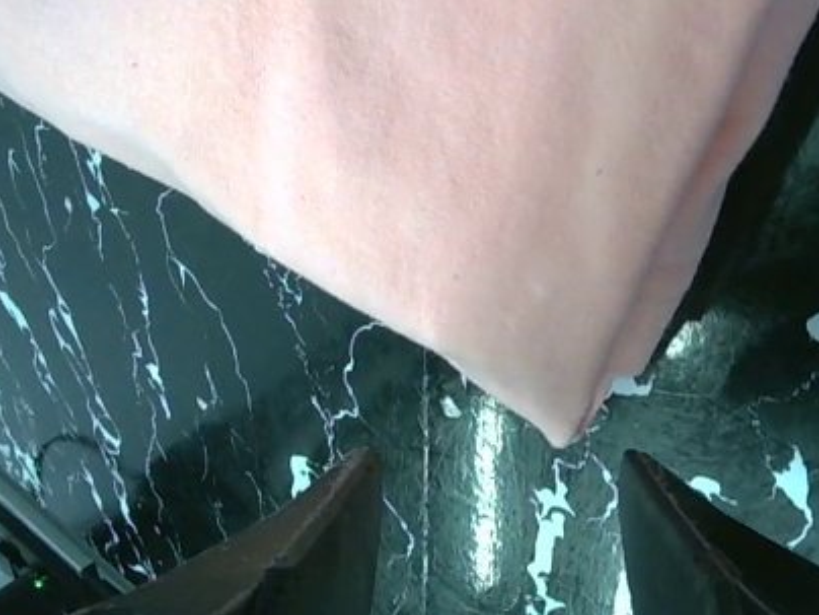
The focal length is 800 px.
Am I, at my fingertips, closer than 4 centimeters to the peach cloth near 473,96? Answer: no
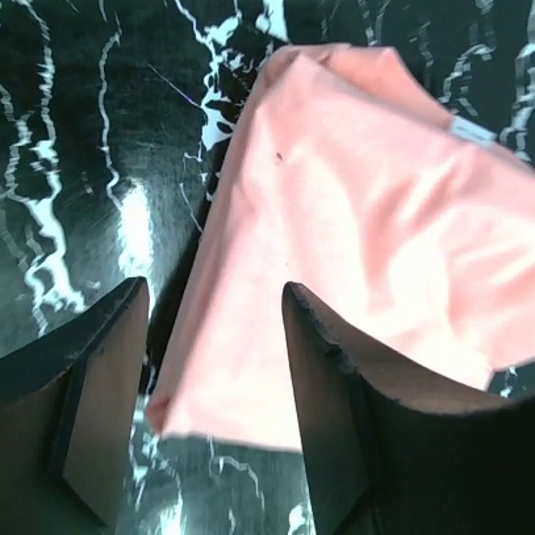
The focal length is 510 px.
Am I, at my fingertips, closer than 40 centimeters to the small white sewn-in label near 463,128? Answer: yes
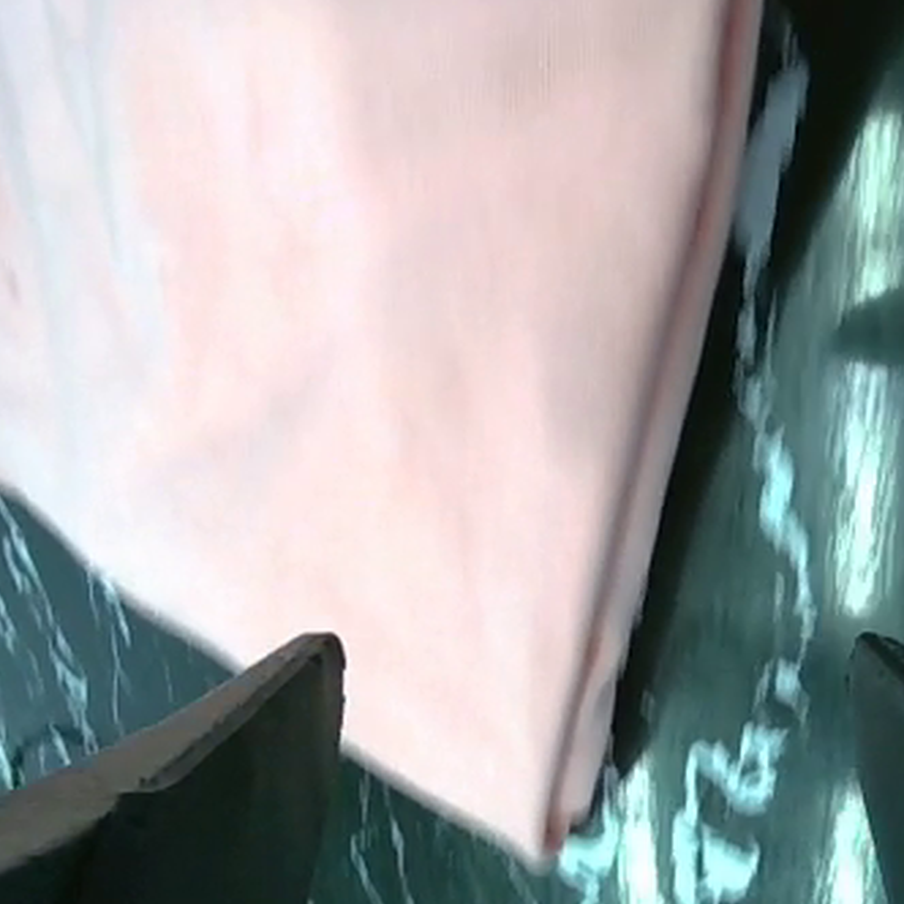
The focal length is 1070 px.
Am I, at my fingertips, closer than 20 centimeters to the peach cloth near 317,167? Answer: yes
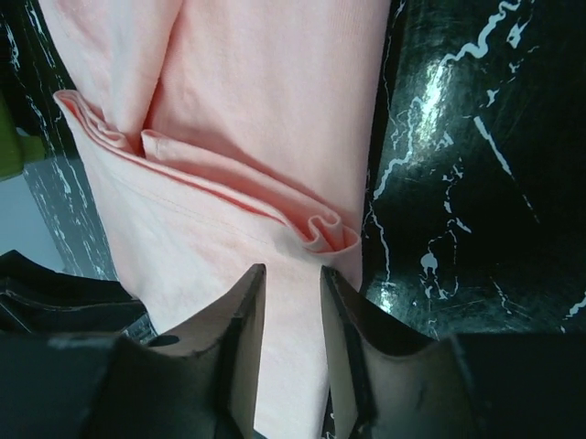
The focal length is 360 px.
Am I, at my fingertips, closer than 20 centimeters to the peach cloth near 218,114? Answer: yes
